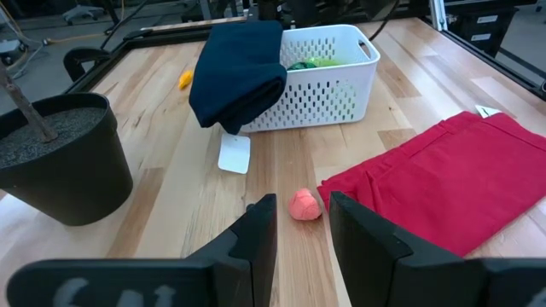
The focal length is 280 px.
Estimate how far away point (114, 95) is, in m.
0.510
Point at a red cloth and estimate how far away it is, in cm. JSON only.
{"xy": [454, 183], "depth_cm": 26.6}
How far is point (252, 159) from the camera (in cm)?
33.9
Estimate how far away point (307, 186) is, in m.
0.296
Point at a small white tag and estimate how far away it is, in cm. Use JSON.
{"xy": [234, 160], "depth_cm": 32.2}
